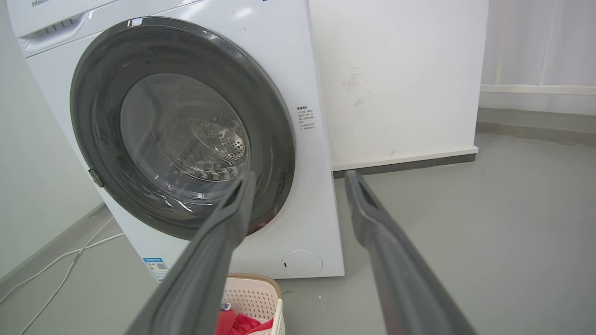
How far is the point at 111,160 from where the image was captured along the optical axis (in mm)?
522

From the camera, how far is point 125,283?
0.825m

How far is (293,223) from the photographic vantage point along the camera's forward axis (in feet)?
1.881

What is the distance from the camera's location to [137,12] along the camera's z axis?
0.397 metres

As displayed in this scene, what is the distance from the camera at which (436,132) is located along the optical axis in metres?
1.025

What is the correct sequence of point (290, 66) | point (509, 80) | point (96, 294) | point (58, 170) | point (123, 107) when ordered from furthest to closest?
point (509, 80)
point (58, 170)
point (96, 294)
point (123, 107)
point (290, 66)

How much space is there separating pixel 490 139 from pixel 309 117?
4.181ft

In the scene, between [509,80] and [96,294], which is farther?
[509,80]

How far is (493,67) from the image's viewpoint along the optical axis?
1.295 meters

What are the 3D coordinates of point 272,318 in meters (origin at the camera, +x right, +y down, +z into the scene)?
(-0.058, 0.381, 0.569)

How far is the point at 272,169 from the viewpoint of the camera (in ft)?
1.513

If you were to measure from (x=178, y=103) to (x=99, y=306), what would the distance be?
2.572ft

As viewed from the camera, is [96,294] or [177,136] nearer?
[177,136]

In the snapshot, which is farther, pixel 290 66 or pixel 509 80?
pixel 509 80

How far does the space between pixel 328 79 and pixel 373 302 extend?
820mm

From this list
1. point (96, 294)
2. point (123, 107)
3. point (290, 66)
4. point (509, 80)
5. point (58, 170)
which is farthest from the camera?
point (509, 80)

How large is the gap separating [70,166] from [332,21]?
4.786ft

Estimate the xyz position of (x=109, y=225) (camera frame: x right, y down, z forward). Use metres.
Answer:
(-1.002, 0.325, 1.216)

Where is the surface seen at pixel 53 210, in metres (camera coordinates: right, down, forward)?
(-1.172, 0.216, 1.068)

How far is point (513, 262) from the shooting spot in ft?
1.984

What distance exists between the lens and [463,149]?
1.046 m

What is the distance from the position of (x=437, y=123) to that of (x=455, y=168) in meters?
0.232

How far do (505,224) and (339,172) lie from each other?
2.118 ft
